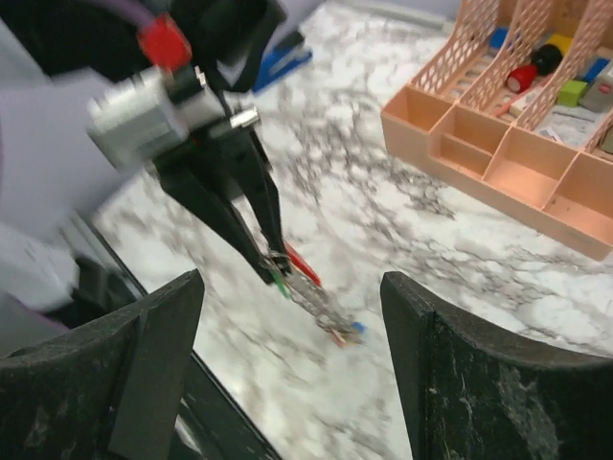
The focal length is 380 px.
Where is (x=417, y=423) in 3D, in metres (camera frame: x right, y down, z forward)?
(0.031, 0.054, 0.105)

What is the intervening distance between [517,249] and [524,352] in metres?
0.467

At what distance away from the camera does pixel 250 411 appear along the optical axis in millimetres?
476

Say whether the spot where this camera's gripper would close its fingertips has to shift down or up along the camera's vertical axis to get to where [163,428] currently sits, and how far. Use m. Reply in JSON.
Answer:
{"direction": "down", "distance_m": 0.038}

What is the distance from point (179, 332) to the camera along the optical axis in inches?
4.69

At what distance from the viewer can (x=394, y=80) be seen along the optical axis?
678 millimetres

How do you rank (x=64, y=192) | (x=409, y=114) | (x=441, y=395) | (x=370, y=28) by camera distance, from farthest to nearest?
(x=370, y=28) > (x=64, y=192) > (x=409, y=114) > (x=441, y=395)

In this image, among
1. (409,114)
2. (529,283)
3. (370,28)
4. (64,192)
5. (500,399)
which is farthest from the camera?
(370,28)

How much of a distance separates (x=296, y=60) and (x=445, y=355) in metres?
0.782

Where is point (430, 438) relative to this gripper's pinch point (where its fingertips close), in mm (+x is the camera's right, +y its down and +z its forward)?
(38, 34, -54)

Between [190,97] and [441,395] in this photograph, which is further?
[190,97]

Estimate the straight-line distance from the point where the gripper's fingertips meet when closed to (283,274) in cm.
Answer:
15.5

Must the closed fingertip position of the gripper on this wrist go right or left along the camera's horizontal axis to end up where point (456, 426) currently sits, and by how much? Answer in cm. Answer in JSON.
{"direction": "right", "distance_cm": 3.8}

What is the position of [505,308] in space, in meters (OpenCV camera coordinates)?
(0.236, 0.091, 0.448)

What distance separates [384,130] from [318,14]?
0.449 metres

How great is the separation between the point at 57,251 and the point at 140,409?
18.31 inches

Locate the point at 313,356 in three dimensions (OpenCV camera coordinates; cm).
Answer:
(0.7, 16.1, 48.6)

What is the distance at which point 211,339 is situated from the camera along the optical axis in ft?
1.766

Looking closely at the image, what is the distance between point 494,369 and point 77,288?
0.521 meters

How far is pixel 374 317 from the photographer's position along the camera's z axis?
0.487 m

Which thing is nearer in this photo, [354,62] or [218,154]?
[218,154]

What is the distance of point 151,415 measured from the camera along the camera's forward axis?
0.323 ft

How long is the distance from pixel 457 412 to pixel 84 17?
0.880ft

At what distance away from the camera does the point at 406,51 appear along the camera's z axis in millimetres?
706

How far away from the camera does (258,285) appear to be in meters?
0.559

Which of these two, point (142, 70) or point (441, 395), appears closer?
point (441, 395)

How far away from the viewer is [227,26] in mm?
255
